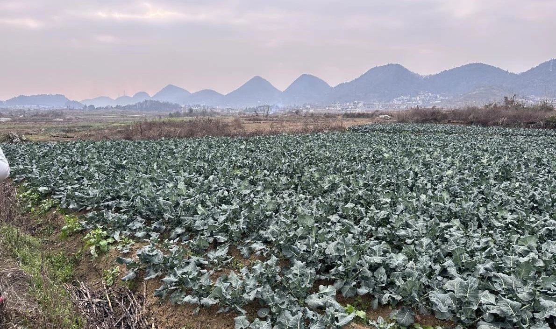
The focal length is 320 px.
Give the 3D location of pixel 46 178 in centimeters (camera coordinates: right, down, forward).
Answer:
(-652, 38, 892)

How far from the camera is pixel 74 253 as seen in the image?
580 centimetres

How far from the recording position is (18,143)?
24438 mm

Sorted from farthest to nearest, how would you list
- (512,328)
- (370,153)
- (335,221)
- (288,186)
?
(370,153) > (288,186) > (335,221) > (512,328)

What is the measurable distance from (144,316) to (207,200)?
2.66 m

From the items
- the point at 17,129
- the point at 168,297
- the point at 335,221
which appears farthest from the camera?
the point at 17,129

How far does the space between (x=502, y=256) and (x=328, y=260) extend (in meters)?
2.08

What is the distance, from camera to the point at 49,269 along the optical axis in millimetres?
5266

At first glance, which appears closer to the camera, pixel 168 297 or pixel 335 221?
pixel 168 297

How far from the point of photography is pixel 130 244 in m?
5.30

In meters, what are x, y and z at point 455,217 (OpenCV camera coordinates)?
(3.14, 0.93, 5.61)

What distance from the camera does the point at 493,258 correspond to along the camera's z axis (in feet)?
12.7

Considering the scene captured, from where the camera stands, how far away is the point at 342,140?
18.8 meters

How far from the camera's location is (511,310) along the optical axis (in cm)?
285

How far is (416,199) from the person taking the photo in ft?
20.5

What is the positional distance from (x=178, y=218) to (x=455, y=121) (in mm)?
46177

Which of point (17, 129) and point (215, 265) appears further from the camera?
point (17, 129)

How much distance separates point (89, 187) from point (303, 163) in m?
6.42

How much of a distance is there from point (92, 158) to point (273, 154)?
6.73 m

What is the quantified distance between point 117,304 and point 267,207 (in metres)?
2.69

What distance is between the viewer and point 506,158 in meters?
11.3

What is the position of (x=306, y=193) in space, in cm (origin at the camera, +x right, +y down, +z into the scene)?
(67, 70, 755)
